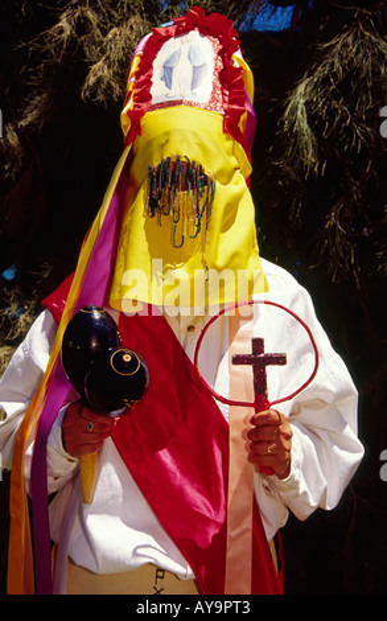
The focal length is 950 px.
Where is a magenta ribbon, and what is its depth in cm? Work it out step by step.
Pixel: (62, 386)
Opposite edges: (38, 592), (122, 172)
Size in the image = √((122 − 38)² + (592 − 172)²) = 428 px
Real size ≈ 76.9 cm
Depth = focal length × real size / size in the image = 950 × 76.9 / 428 = 170.7 cm
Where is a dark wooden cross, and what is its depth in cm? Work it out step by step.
Pixel: (259, 367)
Opposite edges: (256, 338), (262, 407)
Size in the image = √((262 − 256)² + (407 − 338)²) = 69 px
Real size ≈ 11.9 cm
Depth = focal length × real size / size in the image = 950 × 11.9 / 69 = 163.8 cm
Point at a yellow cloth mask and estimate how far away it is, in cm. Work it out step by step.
Pixel: (186, 176)
Opposite edges: (184, 311), (192, 25)
Size in the image = √((192 − 184)² + (311 − 25)²) = 286 px
Real size ≈ 53.8 cm
Depth = focal length × real size / size in the image = 950 × 53.8 / 286 = 178.7 cm
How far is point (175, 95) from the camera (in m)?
1.852
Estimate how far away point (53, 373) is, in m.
1.724
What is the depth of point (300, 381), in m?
1.739
